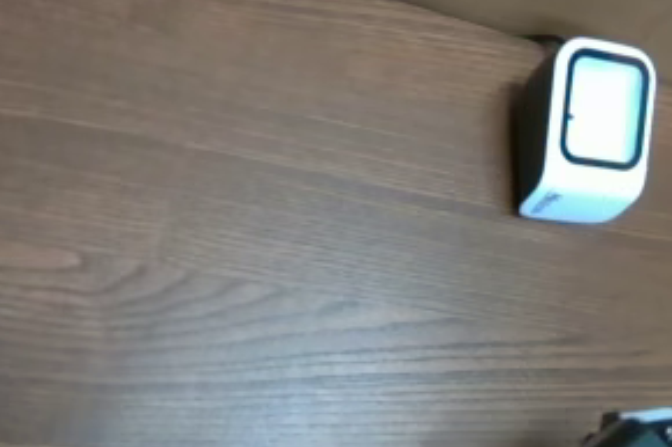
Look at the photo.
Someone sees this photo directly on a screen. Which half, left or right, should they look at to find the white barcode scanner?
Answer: right
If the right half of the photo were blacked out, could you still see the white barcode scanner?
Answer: no
